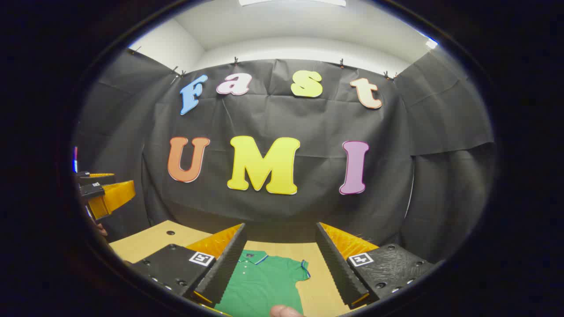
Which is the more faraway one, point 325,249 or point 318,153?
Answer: Point 318,153
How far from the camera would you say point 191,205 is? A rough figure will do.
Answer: 66 centimetres
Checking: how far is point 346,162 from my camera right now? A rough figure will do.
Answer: 68 centimetres
